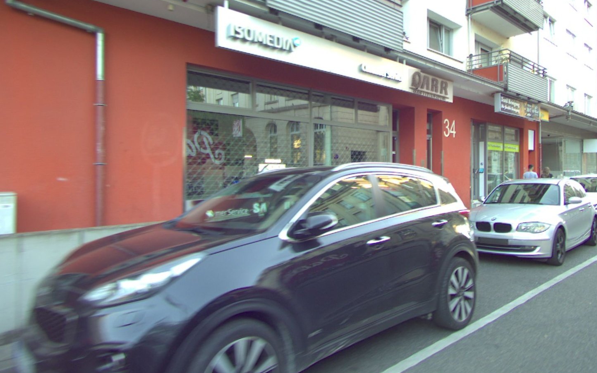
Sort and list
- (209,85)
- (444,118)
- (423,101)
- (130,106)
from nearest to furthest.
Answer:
(130,106) → (209,85) → (423,101) → (444,118)

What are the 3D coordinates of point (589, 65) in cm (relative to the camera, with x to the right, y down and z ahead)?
(1827, -731, 2541)

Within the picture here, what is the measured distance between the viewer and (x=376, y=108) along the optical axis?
12.9 metres

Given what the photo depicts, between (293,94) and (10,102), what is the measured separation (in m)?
6.18

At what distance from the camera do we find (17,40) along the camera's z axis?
554 centimetres

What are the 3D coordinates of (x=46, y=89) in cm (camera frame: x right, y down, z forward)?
(-359, -132, 578)

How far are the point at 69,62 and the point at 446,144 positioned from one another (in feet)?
36.4

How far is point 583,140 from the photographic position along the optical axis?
24948mm

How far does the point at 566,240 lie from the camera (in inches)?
279

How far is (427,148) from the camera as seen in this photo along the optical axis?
12.7 m

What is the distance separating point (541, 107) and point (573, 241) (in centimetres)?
1015

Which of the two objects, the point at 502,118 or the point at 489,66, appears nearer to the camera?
the point at 489,66

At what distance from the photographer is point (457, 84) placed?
1249 cm

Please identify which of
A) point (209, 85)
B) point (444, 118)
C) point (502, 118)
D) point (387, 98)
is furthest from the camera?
point (502, 118)

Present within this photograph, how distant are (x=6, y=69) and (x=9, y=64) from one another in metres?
0.08

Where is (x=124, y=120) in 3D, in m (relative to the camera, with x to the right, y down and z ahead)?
(-2.78, -1.02, 6.51)

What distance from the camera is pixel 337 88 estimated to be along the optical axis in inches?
386

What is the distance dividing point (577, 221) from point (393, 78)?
4.53 m

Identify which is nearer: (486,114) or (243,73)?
(243,73)

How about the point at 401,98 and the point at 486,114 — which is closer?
the point at 401,98

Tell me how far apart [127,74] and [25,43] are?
1393 millimetres

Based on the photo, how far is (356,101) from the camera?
34.6 ft

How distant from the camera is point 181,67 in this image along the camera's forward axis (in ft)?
23.3
